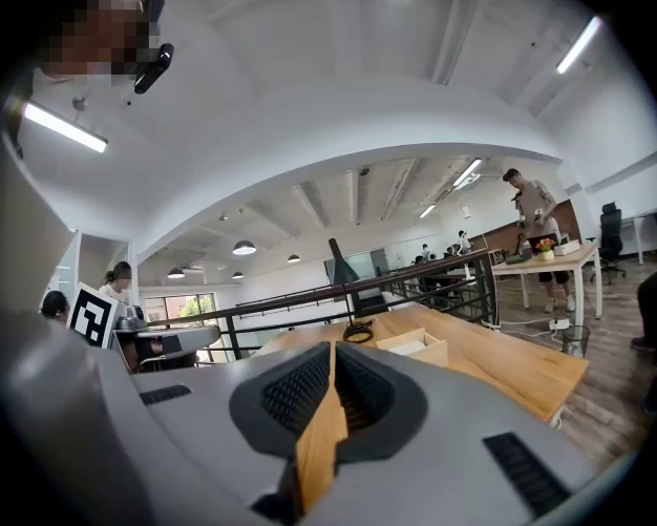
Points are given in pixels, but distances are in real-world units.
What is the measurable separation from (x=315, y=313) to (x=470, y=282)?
6.673 meters

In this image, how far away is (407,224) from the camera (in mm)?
6402

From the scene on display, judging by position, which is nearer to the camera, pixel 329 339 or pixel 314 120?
pixel 329 339

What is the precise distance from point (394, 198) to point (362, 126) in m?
4.212

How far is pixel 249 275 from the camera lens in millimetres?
7137

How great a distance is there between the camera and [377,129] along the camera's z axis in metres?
1.372

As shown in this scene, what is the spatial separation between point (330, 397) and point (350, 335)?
43.8 centimetres

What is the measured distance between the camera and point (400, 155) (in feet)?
4.734

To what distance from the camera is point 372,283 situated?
1.222 m

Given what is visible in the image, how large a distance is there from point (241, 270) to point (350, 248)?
522.1 centimetres

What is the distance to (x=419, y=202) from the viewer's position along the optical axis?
5.565 meters

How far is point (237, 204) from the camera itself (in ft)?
5.542

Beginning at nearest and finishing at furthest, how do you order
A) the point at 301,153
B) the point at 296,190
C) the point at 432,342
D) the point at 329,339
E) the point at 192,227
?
the point at 432,342 → the point at 329,339 → the point at 301,153 → the point at 192,227 → the point at 296,190

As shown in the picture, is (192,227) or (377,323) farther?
(192,227)

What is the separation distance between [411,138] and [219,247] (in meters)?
7.109

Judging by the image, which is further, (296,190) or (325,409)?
(296,190)

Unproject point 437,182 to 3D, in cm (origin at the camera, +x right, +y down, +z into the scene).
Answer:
(344.4, -259.3, 421.7)

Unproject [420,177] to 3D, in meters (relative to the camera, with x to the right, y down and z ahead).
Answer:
(2.686, -2.512, 4.015)

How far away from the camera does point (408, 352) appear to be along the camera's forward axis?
0.357 m

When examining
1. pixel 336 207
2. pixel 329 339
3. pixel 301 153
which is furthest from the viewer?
pixel 336 207

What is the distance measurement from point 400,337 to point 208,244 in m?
7.102

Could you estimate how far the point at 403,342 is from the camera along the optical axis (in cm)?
42.9

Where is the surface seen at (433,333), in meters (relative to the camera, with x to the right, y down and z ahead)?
(0.420, 0.278, 0.535)
